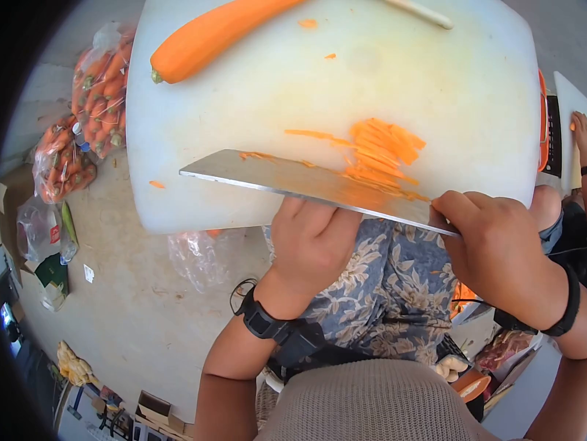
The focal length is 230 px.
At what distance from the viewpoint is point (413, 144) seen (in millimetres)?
186

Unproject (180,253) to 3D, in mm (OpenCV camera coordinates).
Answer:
(-261, 68, 464)

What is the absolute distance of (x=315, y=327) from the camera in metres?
0.23

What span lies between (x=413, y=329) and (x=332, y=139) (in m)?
0.31

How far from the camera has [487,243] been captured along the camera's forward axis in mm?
98

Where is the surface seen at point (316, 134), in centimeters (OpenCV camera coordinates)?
(1.9, -7.7, 19.2)

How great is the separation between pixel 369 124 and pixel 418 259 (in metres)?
0.21

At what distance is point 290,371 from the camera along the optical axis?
0.32 m

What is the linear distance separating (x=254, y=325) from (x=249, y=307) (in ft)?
0.07

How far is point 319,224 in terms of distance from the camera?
16.4 centimetres

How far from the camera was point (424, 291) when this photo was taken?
282 mm

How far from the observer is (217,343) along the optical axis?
258mm

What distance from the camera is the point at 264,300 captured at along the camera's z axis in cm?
22.7

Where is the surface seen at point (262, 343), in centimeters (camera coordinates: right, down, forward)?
(-4.3, 14.7, 24.3)

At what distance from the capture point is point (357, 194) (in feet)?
0.54

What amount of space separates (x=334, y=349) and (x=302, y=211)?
0.23 meters
